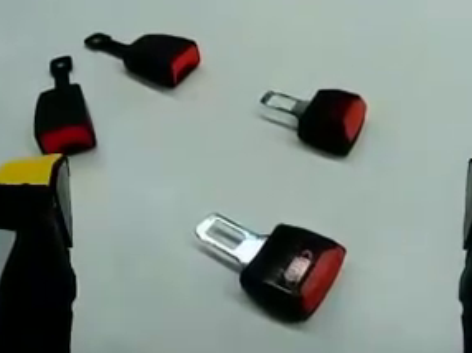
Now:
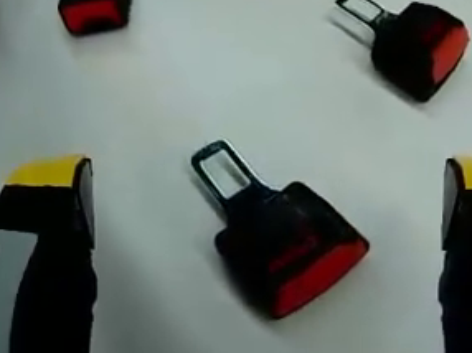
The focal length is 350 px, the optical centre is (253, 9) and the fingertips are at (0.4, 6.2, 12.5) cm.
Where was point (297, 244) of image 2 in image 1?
[299, 258]
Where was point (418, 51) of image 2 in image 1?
[333, 123]
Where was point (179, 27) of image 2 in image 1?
[140, 141]
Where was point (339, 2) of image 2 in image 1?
[262, 102]
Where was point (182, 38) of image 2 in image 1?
[147, 150]
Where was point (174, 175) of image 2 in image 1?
[184, 248]
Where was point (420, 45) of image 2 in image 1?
[333, 118]
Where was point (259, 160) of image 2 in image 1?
[245, 220]
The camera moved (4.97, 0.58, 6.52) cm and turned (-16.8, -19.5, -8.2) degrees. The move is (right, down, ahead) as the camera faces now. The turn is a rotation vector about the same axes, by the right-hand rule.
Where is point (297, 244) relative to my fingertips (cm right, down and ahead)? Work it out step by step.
In image 1: (299, 258)
Lens distortion: too large to triangulate
Depth ≈ 11.5 cm
Right of the camera ≈ 1.7 cm
Down from the camera ≈ 9.4 cm
From the fingertips = (right, down, depth) - fingertips = (1.7, 9.4, 11.5) - (0.4, 6.2, 12.5) = (1.3, 3.2, -1.0) cm
Between the fingers? no
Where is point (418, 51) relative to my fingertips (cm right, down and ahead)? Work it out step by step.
In image 1: (333, 123)
Lens distortion: too large to triangulate
Depth ≈ 17.9 cm
Right of the camera ≈ 9.2 cm
Down from the camera ≈ 2.4 cm
From the fingertips = (right, down, depth) - fingertips = (9.2, 2.4, 17.9) - (0.4, 6.2, 12.5) = (8.8, -3.8, 5.4) cm
Between the fingers? no
